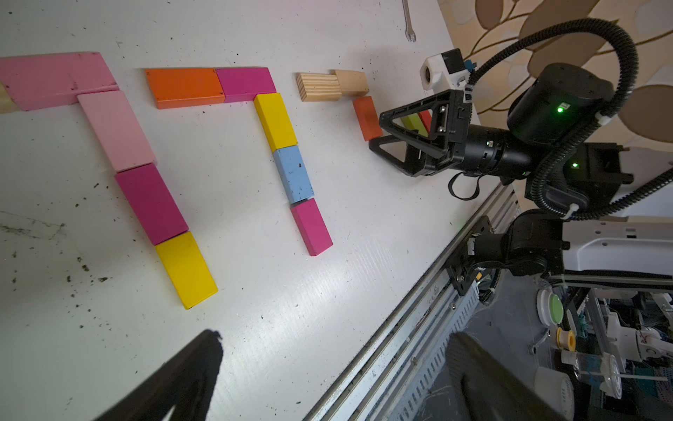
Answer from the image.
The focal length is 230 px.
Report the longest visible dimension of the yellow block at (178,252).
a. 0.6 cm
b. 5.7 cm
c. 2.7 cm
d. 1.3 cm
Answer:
b. 5.7 cm
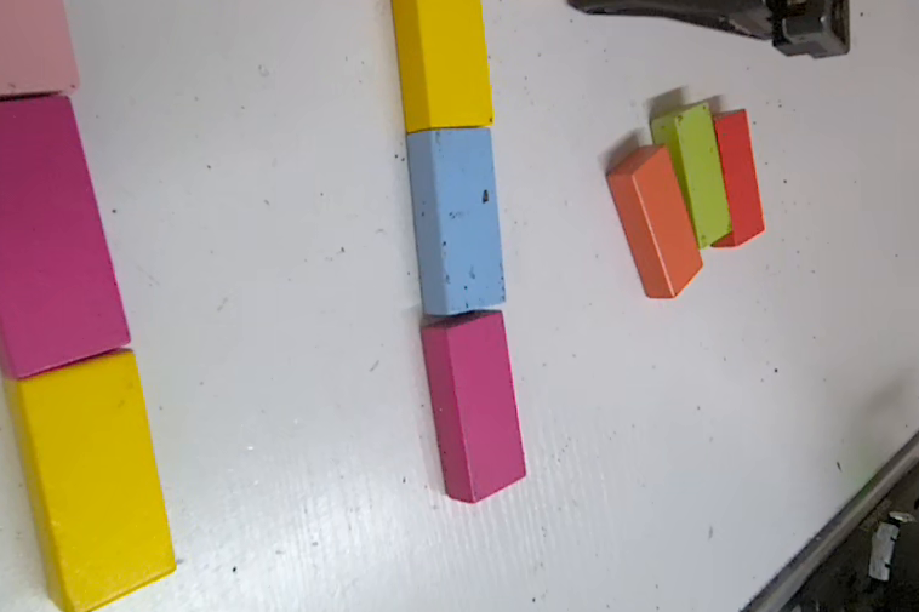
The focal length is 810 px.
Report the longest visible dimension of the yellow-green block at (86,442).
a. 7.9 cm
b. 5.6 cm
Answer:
b. 5.6 cm
